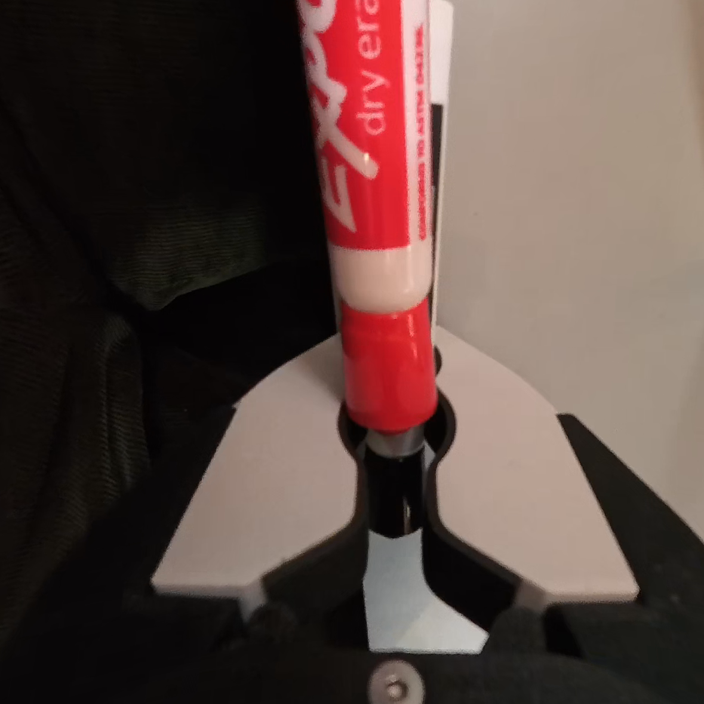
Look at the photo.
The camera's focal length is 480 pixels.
Tell me how far into the scene the red cap located at (387, 369) sits, measured from the camera.
Answer: 84 millimeters
Find the distance between point (300, 452) and the camera.
Answer: 87 millimeters
What is the depth value of point (281, 550)?
Answer: 70 millimeters
How much distance separates the camera from point (214, 593)?
Answer: 65 millimeters
How far away from the viewer does point (583, 620) sit?
Answer: 58 millimeters
